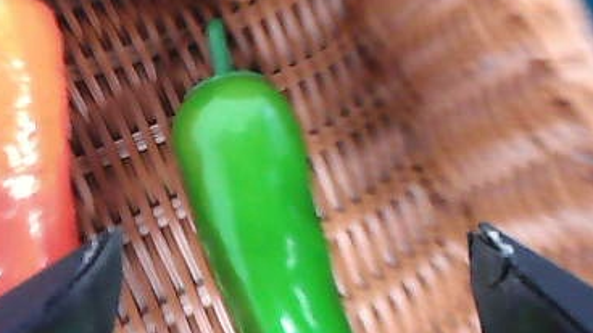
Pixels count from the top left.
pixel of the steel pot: not visible
wicker basket (x, y): [481, 71]
